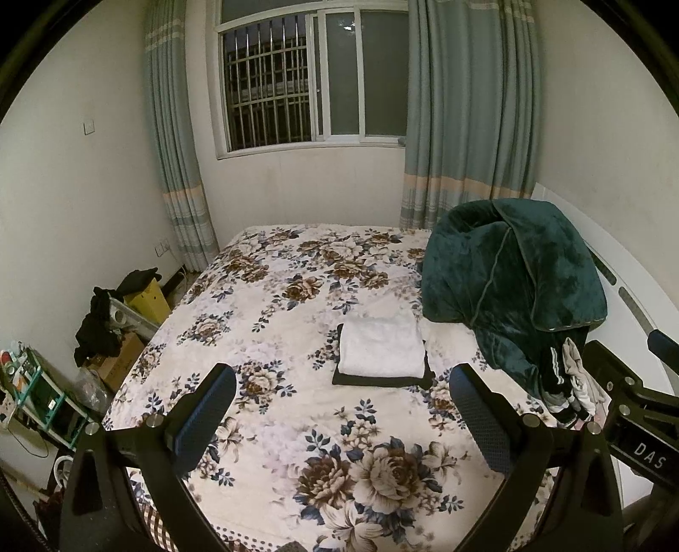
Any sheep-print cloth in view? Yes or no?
No.
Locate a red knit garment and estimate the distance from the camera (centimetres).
The camera can't see the red knit garment from here.
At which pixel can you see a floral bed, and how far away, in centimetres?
(297, 306), 81.1 centimetres
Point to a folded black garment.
(382, 380)
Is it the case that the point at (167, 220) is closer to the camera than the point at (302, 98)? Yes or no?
No.
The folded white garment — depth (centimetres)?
Approx. 57.6 centimetres.
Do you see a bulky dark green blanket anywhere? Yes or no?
Yes.
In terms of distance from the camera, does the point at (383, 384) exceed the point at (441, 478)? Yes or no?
Yes.
